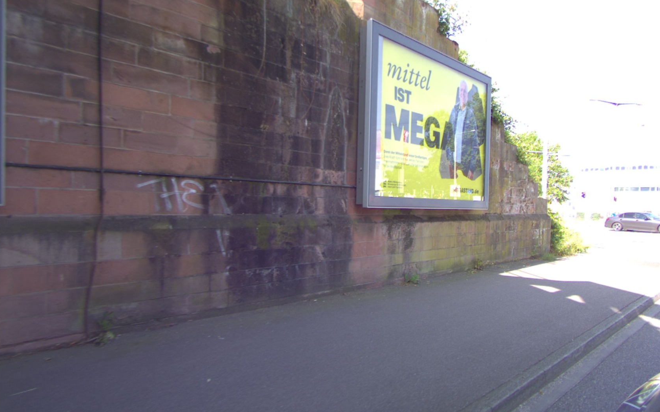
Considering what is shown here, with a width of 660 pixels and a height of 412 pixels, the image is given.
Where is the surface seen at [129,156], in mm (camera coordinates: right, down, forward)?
(-2101, -501, 4053)

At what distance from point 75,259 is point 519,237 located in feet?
32.3

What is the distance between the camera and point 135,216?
13.3 ft

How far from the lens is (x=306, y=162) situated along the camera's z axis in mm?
5599

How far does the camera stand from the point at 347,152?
613 centimetres

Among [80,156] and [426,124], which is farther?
[426,124]

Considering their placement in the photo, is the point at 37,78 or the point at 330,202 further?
the point at 330,202

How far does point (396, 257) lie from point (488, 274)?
2.43 meters

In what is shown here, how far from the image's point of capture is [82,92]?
12.3 ft

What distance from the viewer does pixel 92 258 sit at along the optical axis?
3.75 metres

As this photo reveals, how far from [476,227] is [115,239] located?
23.9 ft

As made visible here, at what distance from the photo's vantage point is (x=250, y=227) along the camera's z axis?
4910mm

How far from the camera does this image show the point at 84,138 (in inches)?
148

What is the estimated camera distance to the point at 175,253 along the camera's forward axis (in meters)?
4.29

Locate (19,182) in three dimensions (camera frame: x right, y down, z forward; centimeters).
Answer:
(-279, -20, 344)

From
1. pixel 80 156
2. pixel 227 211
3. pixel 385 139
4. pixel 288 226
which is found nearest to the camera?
pixel 80 156

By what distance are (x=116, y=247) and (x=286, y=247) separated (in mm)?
2104

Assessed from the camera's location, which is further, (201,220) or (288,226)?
(288,226)

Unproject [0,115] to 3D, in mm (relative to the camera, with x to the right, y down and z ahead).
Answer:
(-2642, -701, 3077)

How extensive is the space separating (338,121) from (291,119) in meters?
0.89

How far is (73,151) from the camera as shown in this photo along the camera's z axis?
3728mm

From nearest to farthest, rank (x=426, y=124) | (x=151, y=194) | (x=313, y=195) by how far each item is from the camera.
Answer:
(x=151, y=194), (x=313, y=195), (x=426, y=124)

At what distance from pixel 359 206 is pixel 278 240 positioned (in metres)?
1.71
